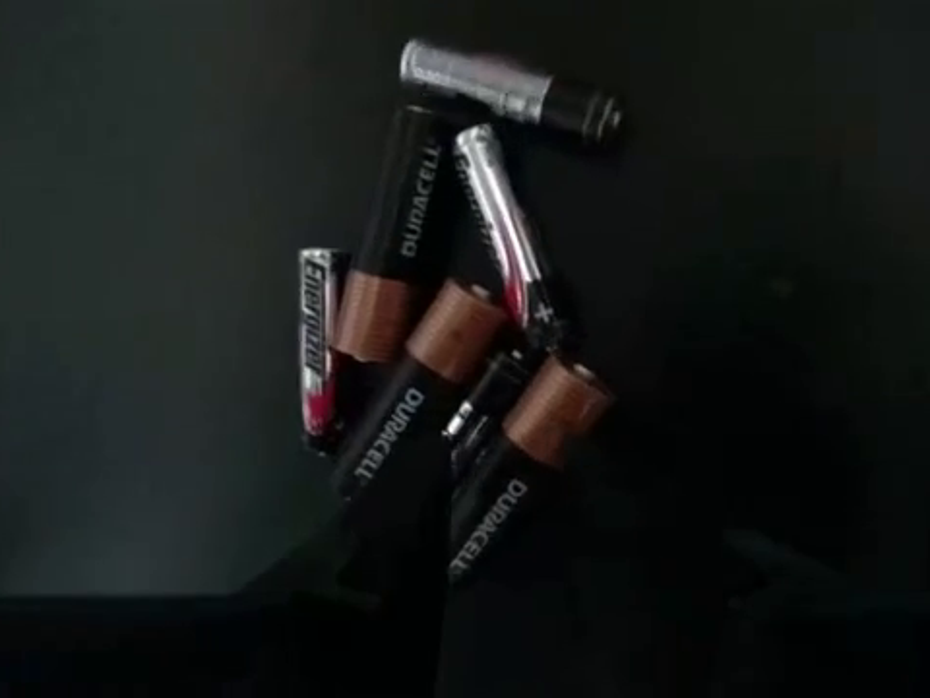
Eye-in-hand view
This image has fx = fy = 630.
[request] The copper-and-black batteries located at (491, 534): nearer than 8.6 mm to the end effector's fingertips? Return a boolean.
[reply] False
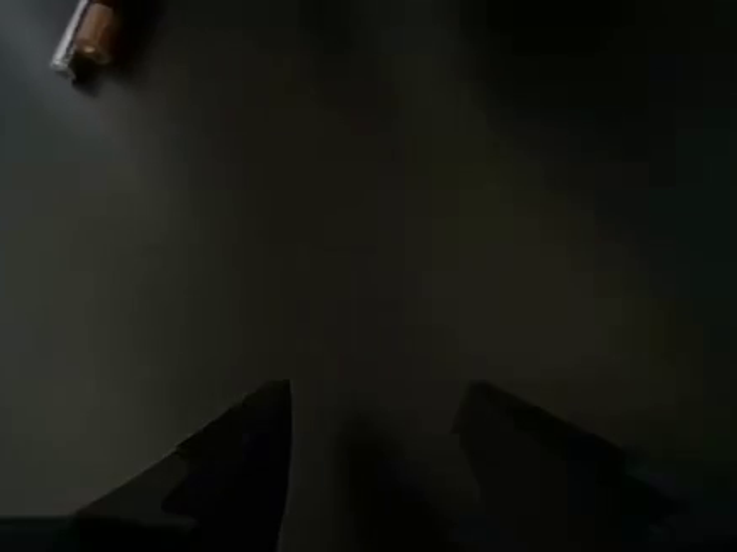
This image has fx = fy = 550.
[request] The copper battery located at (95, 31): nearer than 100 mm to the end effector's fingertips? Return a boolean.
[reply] False
